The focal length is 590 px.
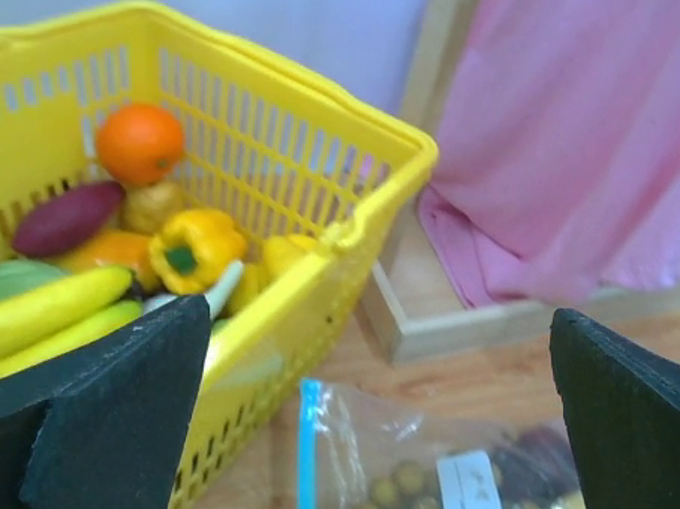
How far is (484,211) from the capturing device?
2.244 feet

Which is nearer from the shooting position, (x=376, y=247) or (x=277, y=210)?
(x=376, y=247)

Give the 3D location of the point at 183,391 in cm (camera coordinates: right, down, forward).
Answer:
(-3.5, 3.1, 13.4)

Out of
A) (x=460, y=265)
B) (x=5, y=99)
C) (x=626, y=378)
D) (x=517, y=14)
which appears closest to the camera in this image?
(x=626, y=378)

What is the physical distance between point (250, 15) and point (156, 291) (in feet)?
1.055

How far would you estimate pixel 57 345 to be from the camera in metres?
0.439

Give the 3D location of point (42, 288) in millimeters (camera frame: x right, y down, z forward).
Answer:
(-217, 25, 442)

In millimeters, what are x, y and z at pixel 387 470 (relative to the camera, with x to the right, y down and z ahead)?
(39, 177, 480)

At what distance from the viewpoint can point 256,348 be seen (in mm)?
346

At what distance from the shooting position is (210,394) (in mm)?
324

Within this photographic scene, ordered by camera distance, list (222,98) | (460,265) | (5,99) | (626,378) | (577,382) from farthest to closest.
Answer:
(460,265)
(222,98)
(5,99)
(577,382)
(626,378)

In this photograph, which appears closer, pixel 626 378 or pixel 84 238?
pixel 626 378

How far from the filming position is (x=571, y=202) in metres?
0.567

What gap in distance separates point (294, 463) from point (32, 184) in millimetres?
323

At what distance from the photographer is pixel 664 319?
0.693 metres

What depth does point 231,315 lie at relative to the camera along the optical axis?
0.522 meters

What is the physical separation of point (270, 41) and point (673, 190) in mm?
457

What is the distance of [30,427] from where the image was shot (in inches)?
3.08

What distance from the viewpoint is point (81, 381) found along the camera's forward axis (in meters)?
0.093

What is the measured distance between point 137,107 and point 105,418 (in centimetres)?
48.4

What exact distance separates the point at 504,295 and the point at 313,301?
307 mm

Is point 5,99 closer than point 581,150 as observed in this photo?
Yes

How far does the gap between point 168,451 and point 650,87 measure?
0.479 m
